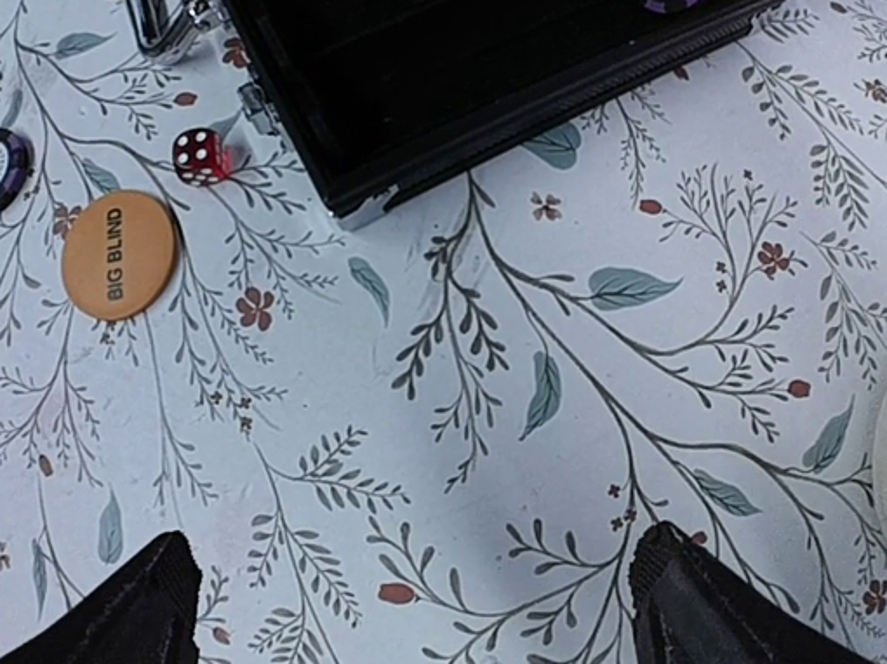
[request] What side-to-side motion aligns the claw with the red die @ 202,162 (cm)?
[reply] Around 7.0 centimeters left.
[request] Given the gripper's current pointing direction, how far ahead of the fingertips is the red die @ 202,162 (cm)?
[reply] Still 12.5 centimeters.
